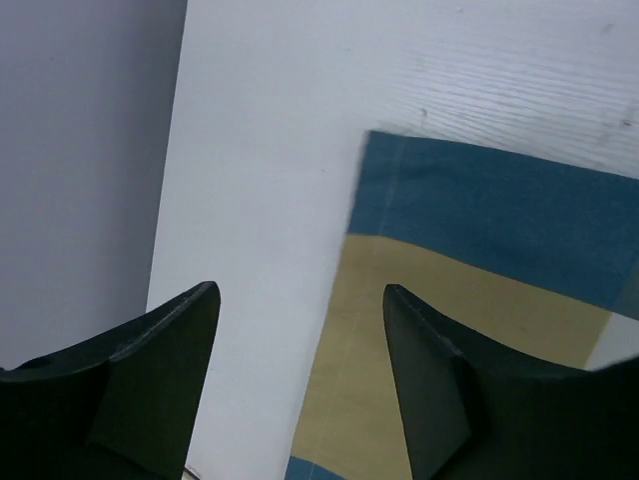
Going straight from the placemat located at <479, 230> to point <350, 231> covers 8.0 cm.
The vector from point <521, 122> to point <81, 169> has a length of 31.2 cm.
As for point <340, 179> and the placemat located at <479, 230>, the farther away is point <340, 179>.
In this image, the depth of point <452, 158> is roughly 22.0 cm.
The picture puts point <521, 122> at a depth of 20.1 cm.
Weighing point <81, 169> against point <350, 231> for camera distance, the nearer is point <350, 231>.
The camera is separated from point <479, 130> by 21.1 cm.
Between point <340, 179> and point <452, 158>, the distance is 7.1 cm.
